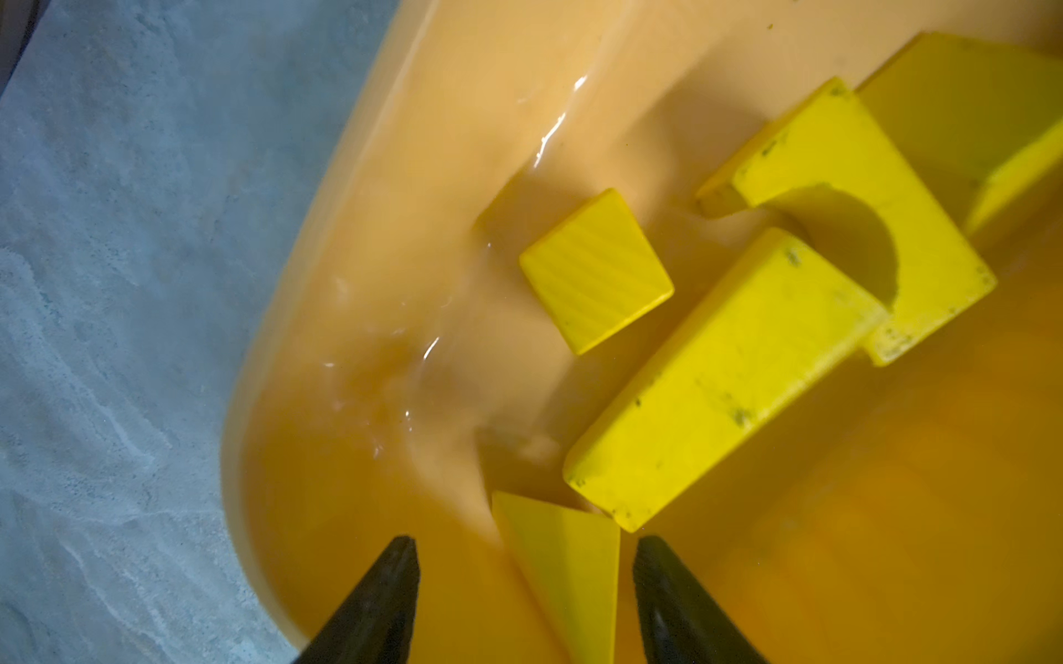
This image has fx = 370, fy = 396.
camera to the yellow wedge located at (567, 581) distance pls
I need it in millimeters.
114 mm.
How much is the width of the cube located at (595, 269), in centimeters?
3.0 cm.
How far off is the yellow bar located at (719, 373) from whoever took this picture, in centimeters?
10.2 cm.
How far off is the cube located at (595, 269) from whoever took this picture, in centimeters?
9.5 cm.
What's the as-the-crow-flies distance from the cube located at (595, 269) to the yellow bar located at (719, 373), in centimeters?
4.4 cm.
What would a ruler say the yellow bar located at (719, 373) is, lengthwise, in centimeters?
8.6 cm.
